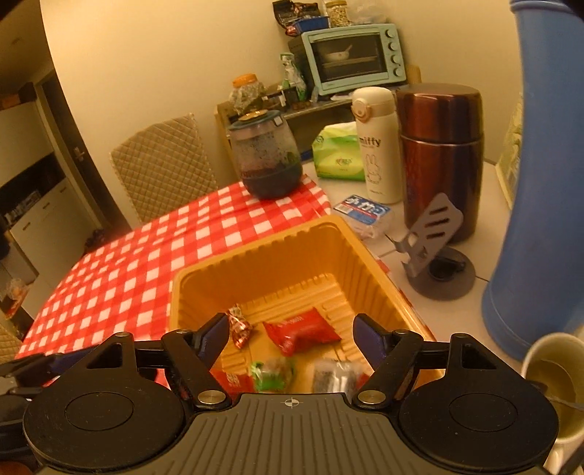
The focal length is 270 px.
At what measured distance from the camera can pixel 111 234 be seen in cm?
269.9

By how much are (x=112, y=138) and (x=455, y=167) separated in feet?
4.904

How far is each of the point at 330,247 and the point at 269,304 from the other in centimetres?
10.2

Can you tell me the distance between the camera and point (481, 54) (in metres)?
0.552

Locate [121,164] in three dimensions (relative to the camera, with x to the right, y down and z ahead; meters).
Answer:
(-0.759, -0.392, 1.011)

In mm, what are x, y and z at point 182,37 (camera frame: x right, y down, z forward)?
(-525, -1044, 944)

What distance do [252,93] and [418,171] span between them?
0.994 m

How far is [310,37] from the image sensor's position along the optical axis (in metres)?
0.842

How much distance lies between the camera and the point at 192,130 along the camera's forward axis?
3.439 feet

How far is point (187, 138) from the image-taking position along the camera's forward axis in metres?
1.060

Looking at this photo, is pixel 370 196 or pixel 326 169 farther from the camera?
pixel 326 169

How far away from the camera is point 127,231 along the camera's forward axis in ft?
8.592

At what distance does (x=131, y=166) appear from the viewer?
1033mm

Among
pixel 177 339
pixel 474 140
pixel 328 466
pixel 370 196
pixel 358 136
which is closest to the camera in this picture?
pixel 328 466

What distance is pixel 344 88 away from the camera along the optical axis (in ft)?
3.268

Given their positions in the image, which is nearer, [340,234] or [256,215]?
[340,234]

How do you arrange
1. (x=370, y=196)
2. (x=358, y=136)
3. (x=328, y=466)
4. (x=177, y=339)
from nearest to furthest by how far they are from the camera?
1. (x=328, y=466)
2. (x=177, y=339)
3. (x=358, y=136)
4. (x=370, y=196)

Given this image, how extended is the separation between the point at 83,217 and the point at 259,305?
323.0cm

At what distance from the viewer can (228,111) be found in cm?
109.2

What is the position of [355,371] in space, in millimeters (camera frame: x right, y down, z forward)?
(56, 103, 217)

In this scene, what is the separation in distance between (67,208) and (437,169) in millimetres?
3243

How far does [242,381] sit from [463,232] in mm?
323

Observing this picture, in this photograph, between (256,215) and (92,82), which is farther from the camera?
(92,82)
